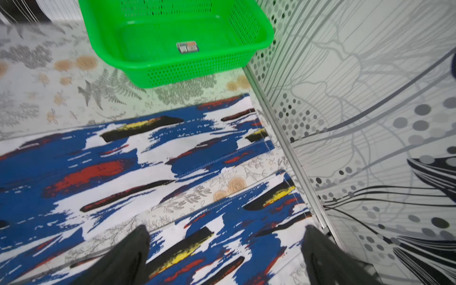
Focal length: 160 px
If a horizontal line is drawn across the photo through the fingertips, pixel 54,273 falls below it.
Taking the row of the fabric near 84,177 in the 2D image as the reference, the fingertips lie below it.
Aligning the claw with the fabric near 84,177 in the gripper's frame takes 24.3 cm to the left and 8.4 cm down.
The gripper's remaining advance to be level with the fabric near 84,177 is 15.4 cm.
